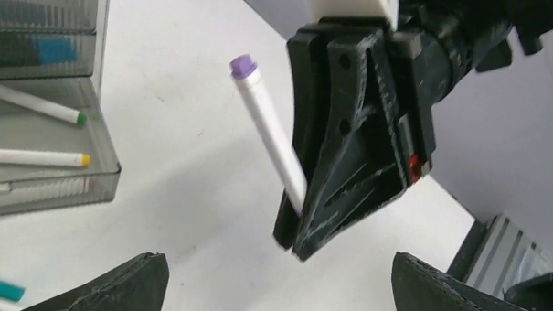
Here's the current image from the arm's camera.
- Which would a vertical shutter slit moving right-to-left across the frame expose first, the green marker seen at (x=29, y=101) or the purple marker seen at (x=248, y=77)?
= the purple marker
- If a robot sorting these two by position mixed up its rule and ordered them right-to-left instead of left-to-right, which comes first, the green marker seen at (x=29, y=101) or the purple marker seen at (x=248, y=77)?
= the purple marker
